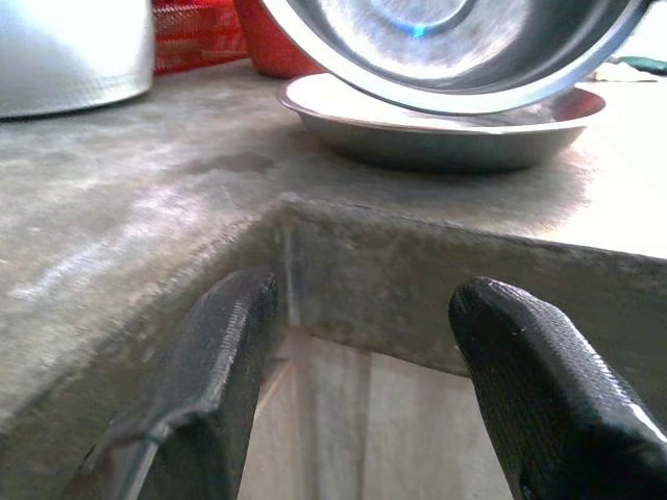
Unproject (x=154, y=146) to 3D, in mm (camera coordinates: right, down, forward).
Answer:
(-115, -65, 262)

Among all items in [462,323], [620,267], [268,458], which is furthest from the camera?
[268,458]

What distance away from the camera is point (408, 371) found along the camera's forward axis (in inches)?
9.05

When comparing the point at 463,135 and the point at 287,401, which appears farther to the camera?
the point at 287,401

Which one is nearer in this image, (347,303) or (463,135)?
(463,135)

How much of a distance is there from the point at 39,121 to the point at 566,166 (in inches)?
14.46

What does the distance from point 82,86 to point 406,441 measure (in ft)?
1.165

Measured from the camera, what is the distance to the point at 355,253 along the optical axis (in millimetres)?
184

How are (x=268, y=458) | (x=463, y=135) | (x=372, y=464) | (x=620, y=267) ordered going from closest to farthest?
(x=620, y=267) < (x=463, y=135) < (x=268, y=458) < (x=372, y=464)

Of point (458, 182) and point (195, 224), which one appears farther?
point (458, 182)

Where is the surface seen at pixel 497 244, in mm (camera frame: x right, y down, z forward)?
(59, -2, 158)

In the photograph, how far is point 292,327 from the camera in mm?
221

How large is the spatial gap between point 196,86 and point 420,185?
0.348 m

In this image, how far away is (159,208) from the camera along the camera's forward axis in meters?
0.178

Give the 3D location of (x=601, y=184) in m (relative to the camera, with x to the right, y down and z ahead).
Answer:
(0.124, -0.031, 0.198)

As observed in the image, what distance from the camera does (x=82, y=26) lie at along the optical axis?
12.04 inches

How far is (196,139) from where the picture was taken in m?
0.273

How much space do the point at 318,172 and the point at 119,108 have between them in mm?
243

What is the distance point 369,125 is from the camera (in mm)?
184

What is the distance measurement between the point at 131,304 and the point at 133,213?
0.068 m

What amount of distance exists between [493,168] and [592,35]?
0.064 m

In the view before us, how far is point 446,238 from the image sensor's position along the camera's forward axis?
0.165 metres

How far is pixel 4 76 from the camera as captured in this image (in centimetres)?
29.5
